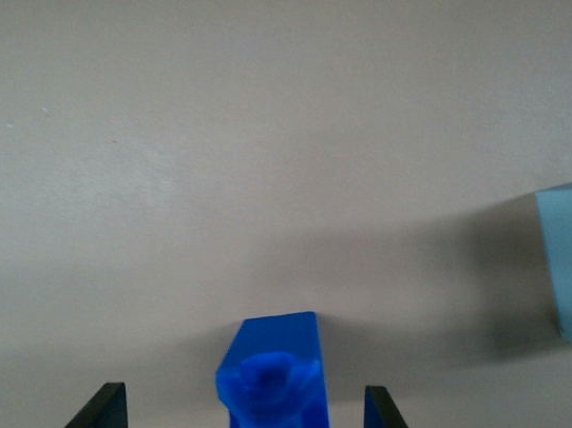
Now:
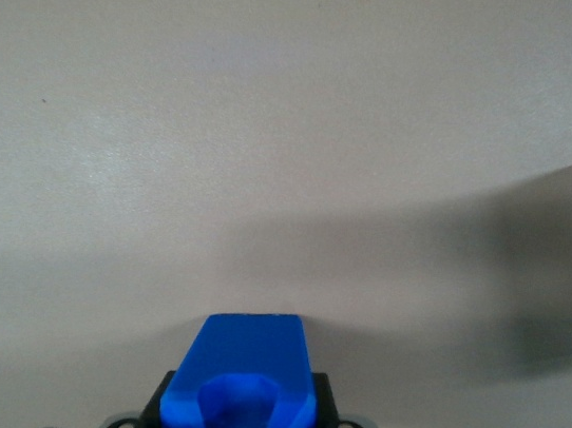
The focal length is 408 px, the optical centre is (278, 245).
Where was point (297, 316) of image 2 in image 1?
[312, 312]
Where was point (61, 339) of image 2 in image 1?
[122, 330]
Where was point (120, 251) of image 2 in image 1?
[172, 259]
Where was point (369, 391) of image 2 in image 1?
[371, 373]
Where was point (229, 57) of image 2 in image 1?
[260, 108]
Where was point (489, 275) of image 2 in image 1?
[466, 279]
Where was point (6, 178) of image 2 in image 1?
[82, 201]
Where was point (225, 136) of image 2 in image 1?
[256, 169]
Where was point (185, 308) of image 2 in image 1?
[223, 305]
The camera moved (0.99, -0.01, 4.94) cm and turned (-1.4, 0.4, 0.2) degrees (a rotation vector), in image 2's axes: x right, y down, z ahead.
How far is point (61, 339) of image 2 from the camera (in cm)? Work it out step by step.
Same point in image 1: (122, 330)
Lens distortion: small
Corrected for the turn = (122, 330) rotated by (1.4, -0.4, -0.2) degrees = (120, 320)
Disparity in x = 120 - 61 = 59 px
Pixels from centre = 120 - 278 = -158 px
Depth = (focal length * move right - pixels from centre * move ahead) / disparity = (408 * 0.99 - (-158) * 4.94) / 59 = (403.92 - (-780.52)) / 59 = 1184.44 / 59 = 20.1 cm
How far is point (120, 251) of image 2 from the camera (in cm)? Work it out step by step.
Same point in image 1: (172, 259)
Lens distortion: small
Corrected for the turn = (172, 259) rotated by (1.4, -0.4, -0.2) degrees = (169, 249)
Disparity in x = 169 - 120 = 49 px
Pixels from centre = 169 - 278 = -109 px
Depth = (focal length * move right - pixels from centre * move ahead) / disparity = (408 * 0.99 - (-109) * 4.94) / 49 = (403.92 - (-538.46)) / 49 = 942.38 / 49 = 19.2 cm
